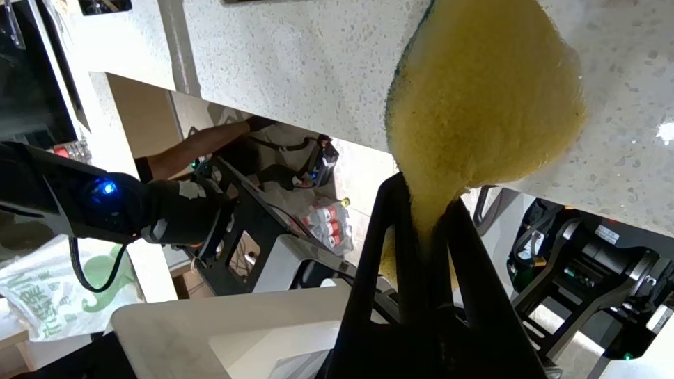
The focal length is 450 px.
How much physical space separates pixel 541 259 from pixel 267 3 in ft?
2.667

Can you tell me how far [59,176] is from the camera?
47.7cm

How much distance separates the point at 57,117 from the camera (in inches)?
50.52

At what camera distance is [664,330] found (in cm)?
75.4

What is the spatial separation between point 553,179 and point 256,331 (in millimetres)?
240

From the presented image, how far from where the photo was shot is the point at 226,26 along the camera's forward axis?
1.427ft

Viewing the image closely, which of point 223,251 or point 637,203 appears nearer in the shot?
point 637,203

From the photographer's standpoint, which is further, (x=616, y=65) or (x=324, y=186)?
(x=324, y=186)

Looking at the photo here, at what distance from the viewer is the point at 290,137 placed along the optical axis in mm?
2065

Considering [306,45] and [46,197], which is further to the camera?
[46,197]

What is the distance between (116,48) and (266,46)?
1.708 ft

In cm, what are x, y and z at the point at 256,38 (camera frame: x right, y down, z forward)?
(-6.8, -12.9, 39.5)

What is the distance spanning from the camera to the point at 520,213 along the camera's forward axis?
3.183 feet

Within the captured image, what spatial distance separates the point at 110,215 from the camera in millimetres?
522

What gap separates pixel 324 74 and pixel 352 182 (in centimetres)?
150.2

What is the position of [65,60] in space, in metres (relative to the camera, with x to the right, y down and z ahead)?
(-0.693, -0.329, 1.218)

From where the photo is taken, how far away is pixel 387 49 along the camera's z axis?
270mm
